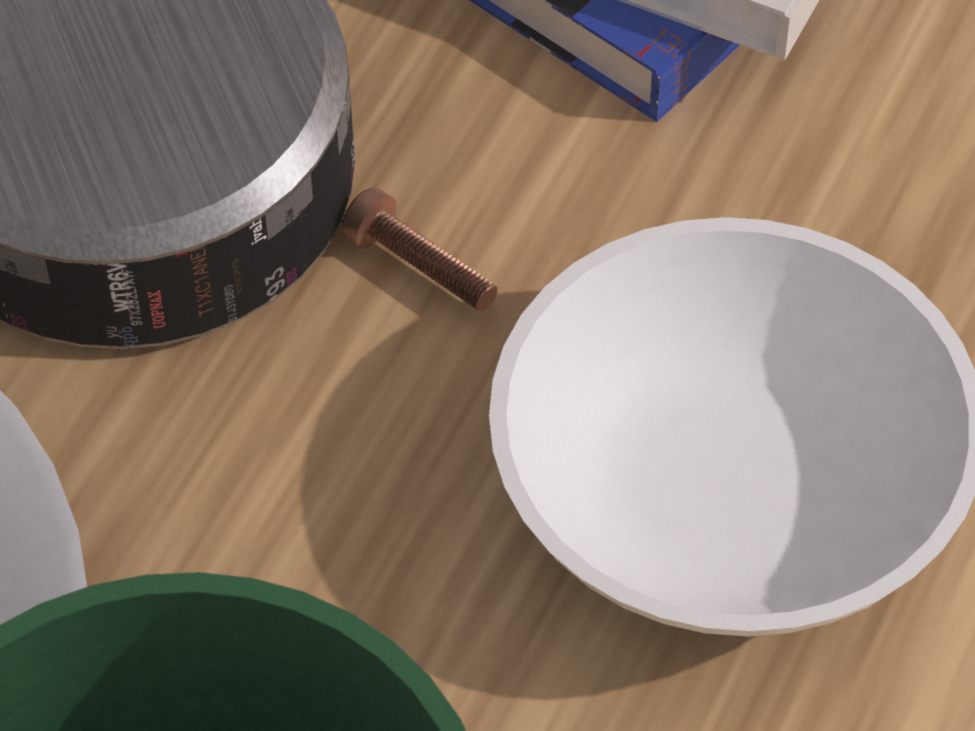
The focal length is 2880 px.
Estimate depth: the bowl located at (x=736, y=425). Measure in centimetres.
51.9 centimeters

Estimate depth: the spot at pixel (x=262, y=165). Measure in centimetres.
51.4 centimeters

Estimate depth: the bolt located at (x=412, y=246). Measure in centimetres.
53.8 centimeters

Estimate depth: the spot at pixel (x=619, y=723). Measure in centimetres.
48.9 centimeters

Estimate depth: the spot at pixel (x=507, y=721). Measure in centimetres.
49.0 centimeters

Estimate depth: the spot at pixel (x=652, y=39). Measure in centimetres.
55.7 centimeters

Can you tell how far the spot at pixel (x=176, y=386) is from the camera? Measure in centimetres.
52.9 centimeters

